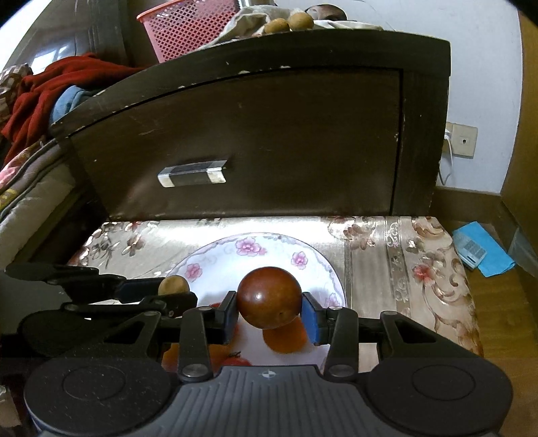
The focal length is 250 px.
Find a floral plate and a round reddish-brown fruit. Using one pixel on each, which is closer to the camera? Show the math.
Floral plate: at (215, 269), depth ≈ 25.5 cm
Round reddish-brown fruit: at (269, 296), depth ≈ 12.5 cm
Depths: 12.5 < 25.5
Closer: round reddish-brown fruit
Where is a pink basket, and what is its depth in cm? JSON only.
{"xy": [193, 31], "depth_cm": 31.7}
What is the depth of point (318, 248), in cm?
25.8
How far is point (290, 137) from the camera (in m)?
0.227
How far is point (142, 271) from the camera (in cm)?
29.3
